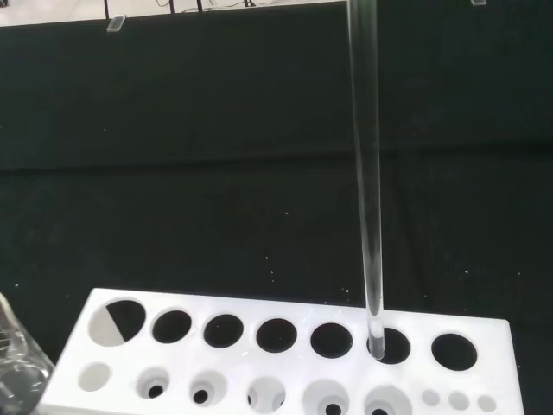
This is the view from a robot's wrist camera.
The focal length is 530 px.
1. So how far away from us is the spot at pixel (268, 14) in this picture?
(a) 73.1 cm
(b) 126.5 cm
(a) 73.1 cm
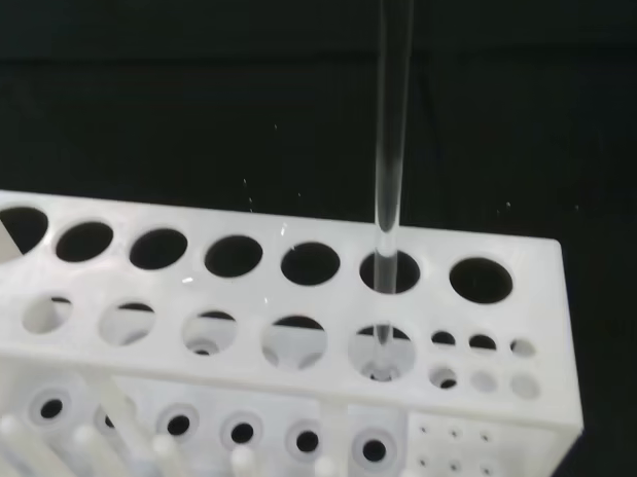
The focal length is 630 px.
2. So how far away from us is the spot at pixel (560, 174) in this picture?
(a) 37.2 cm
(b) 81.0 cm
(a) 37.2 cm
